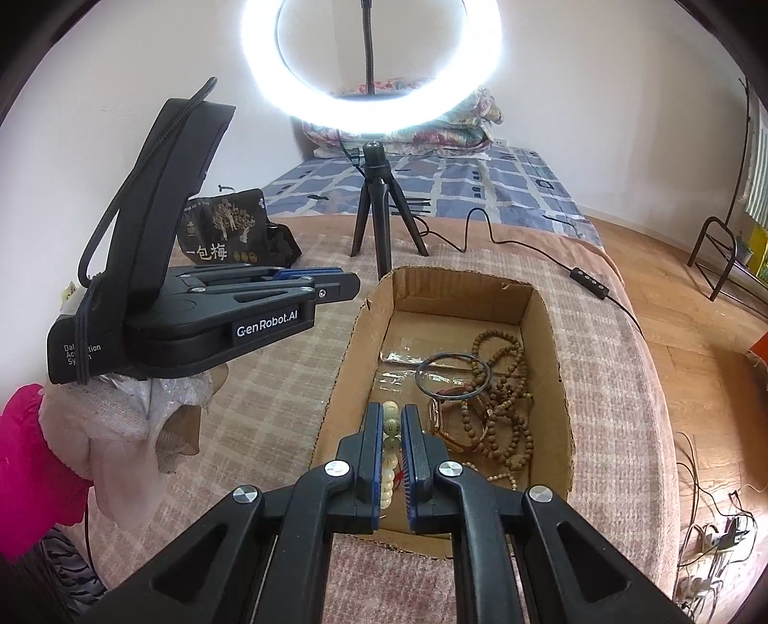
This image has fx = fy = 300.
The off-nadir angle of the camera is 47°.
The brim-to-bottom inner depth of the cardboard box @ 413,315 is 0.054 m.
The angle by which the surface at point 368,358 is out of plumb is 11°.
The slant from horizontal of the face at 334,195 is 0°.
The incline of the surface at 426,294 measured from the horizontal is 81°.
